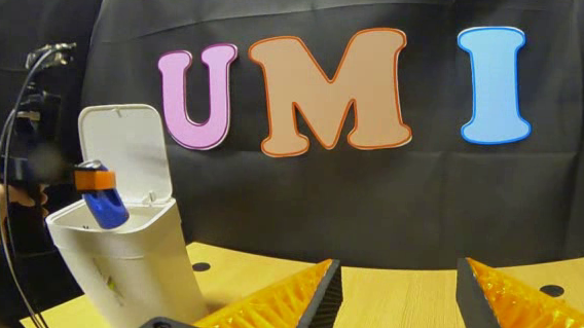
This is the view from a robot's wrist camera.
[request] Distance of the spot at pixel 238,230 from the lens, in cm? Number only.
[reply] 93.0
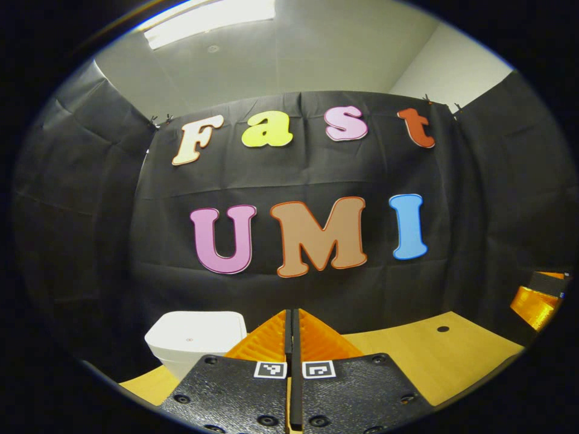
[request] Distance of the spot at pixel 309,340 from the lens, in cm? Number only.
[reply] 9.2
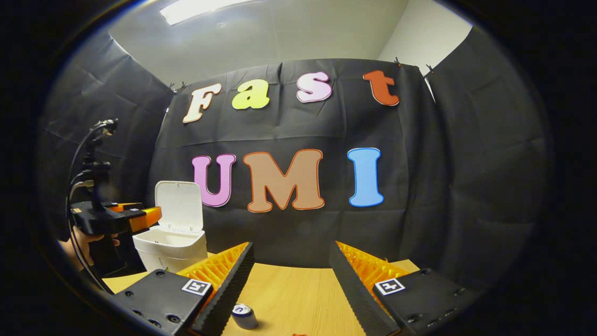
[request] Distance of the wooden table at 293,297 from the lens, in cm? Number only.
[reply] 46.0
